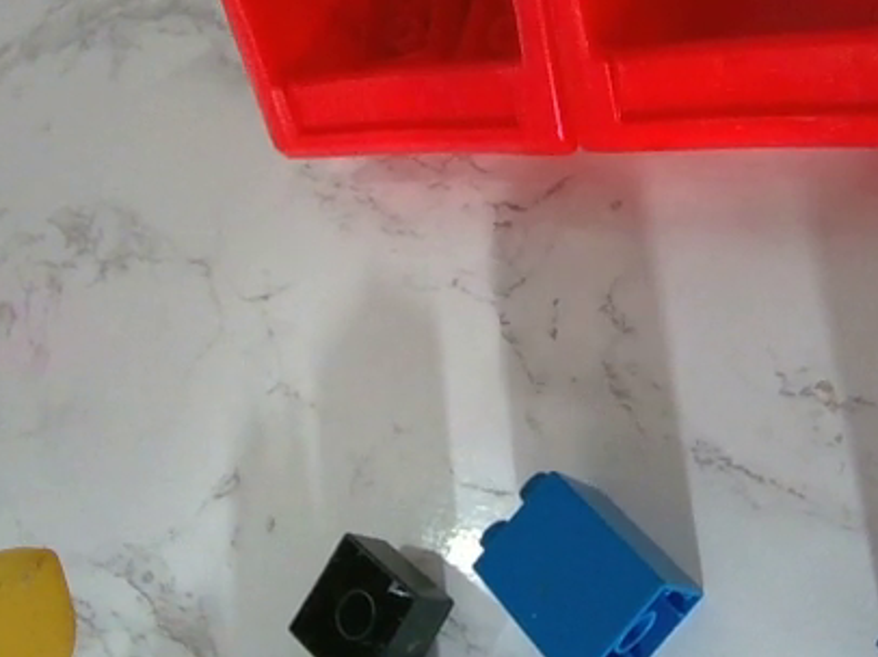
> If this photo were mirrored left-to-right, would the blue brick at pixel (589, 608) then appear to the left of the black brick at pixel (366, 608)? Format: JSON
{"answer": "yes"}
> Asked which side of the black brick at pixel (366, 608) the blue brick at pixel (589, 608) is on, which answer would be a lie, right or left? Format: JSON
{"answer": "left"}
